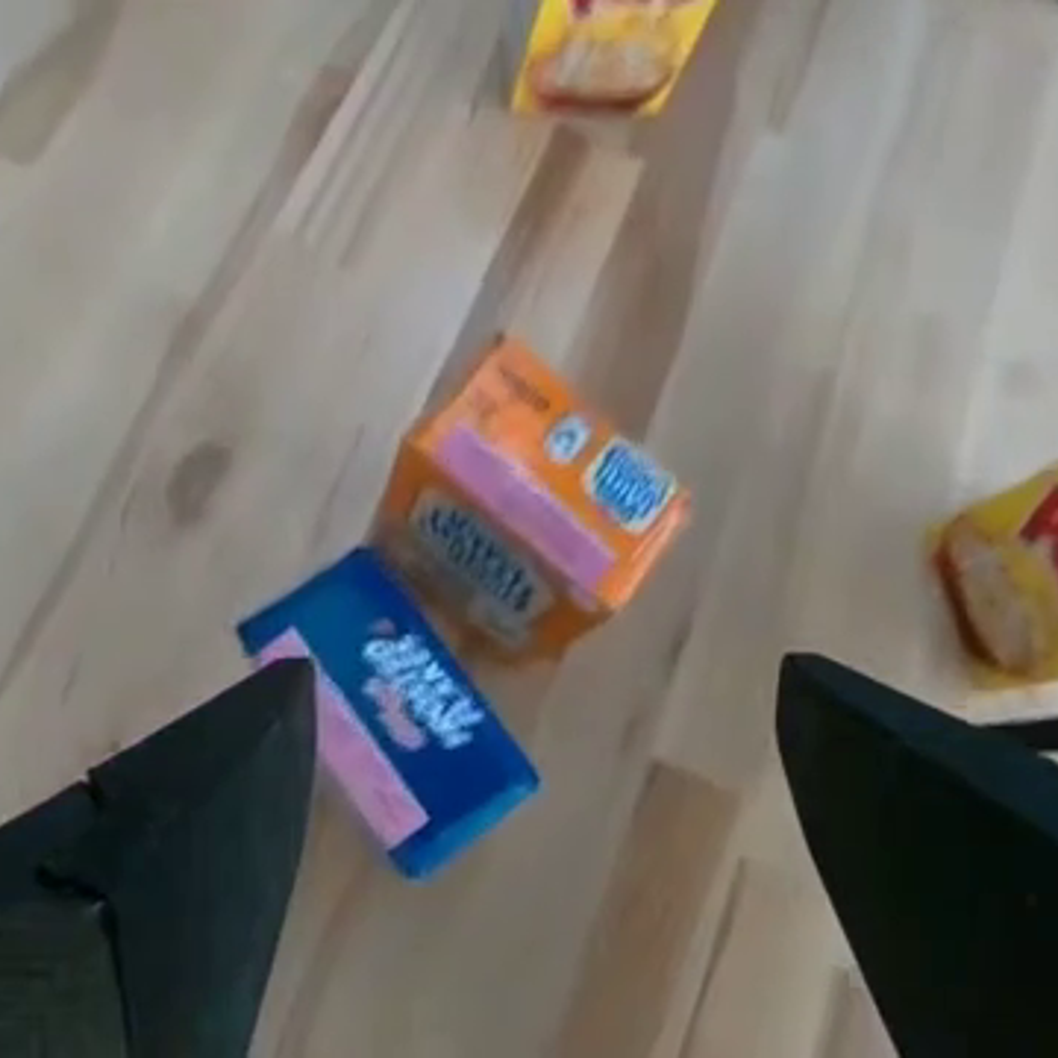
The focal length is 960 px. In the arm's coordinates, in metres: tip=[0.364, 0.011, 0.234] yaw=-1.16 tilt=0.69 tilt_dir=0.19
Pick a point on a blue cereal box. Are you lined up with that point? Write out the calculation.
Blue cereal box: at (421, 753)
Spot straight below the gripper: (423, 768)
Offset right in the image: about -0.001 m
Offset up in the image: about 0.003 m
Image right, in the arm's axes = (cos(yaw), sin(yaw)) = (cos(-1.16), sin(-1.16)) = (0.399, -0.917)
Image up, in the arm's axes = (-sin(yaw), cos(yaw)) = (0.917, 0.399)
Move = offset right * image right + offset up * image up = -0.001 * (0.399, -0.917) + 0.003 * (0.917, 0.399) = (0.002, 0.002) m
New position = tip + move = (0.364, 0.011) + (0.002, 0.002) = (0.366, 0.013) m
Distance to move = sqrt(0.002^2 + 0.002^2) = 0.003 m
Lined up (within 0.02 m)? 0.003 < 0.02, so yes
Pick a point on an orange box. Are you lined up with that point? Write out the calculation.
Orange box: at (530, 512)
Spot straight below the gripper: (423, 768)
Offset right in the image: about 0.027 m
Offset up in the image: about 0.065 m
Image right, in the arm's axes = (cos(yaw), sin(yaw)) = (cos(-1.16), sin(-1.16)) = (0.399, -0.917)
Image up, in the arm's axes = (-sin(yaw), cos(yaw)) = (0.917, 0.399)
Move = offset right * image right + offset up * image up = 0.027 * (0.399, -0.917) + 0.065 * (0.917, 0.399) = (0.070, 0.001) m
New position = tip + move = (0.364, 0.011) + (0.070, 0.001) = (0.434, 0.012) m
Distance to move = sqrt(0.070^2 + 0.001^2) = 0.070 m
Lined up (within 0.02 m)? 0.070 >= 0.02, so no
